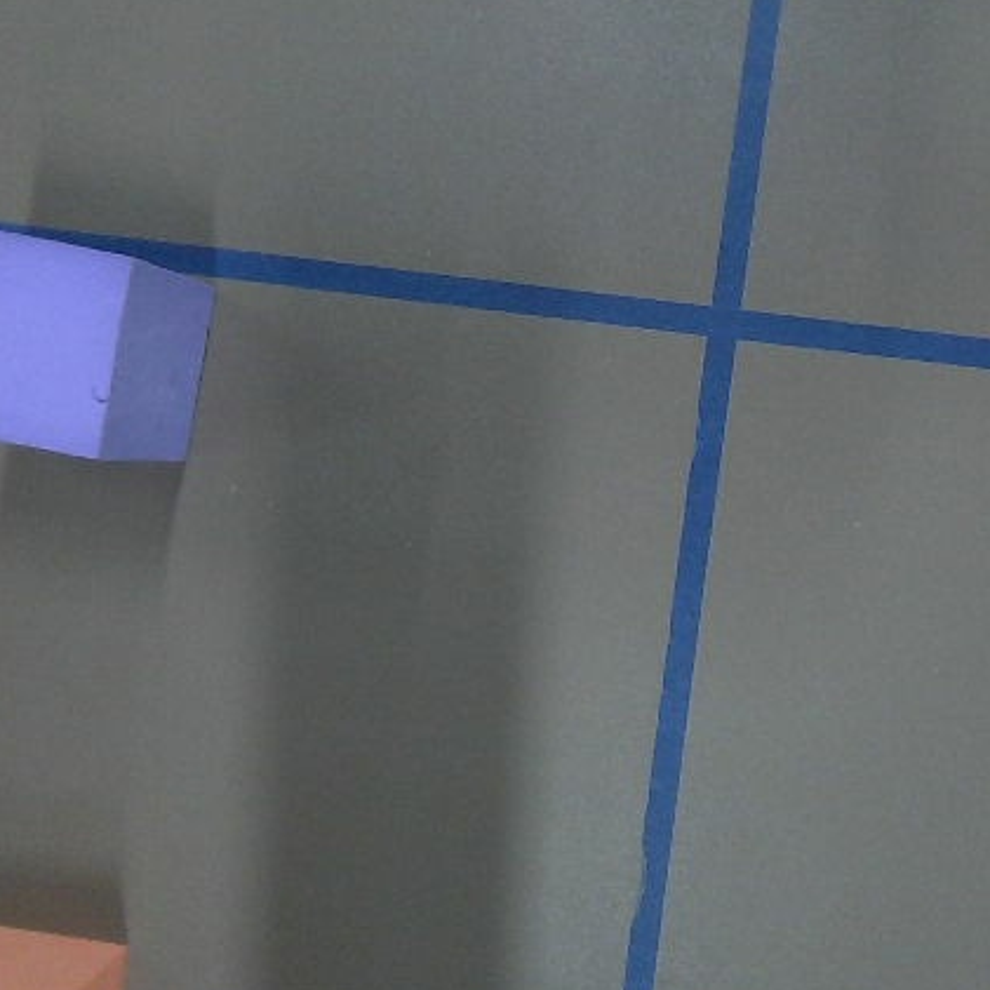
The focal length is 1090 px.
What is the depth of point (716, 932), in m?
0.37
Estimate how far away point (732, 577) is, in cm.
37.2
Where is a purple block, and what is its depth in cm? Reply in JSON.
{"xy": [57, 346], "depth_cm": 31.5}
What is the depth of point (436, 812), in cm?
37.5
